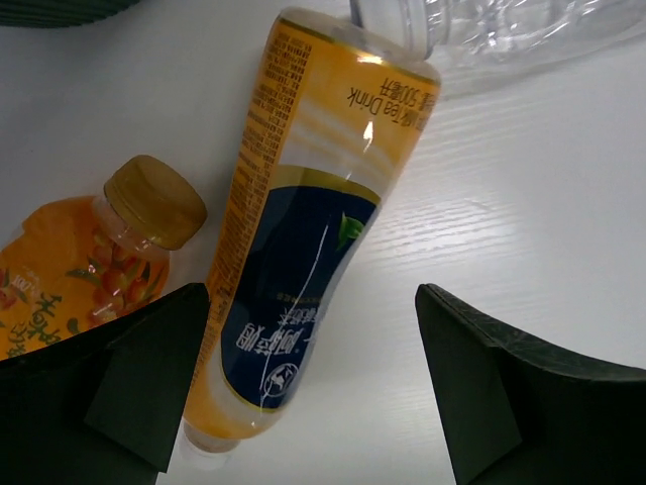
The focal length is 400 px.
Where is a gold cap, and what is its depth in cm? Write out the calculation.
Position in the image: (155, 201)
Edge pixels: (122, 167), (191, 236)
Size in pixels = √((191 − 122)² + (236 − 167)²) = 98 px
Real size ≈ 3.8 cm
Depth = focal length × real size / size in pixels = 400 × 3.8 / 98 = 15.5 cm
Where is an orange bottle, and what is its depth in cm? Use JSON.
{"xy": [88, 260], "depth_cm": 15.1}
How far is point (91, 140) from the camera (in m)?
0.182
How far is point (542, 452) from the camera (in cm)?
6.6
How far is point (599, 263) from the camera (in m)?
0.217
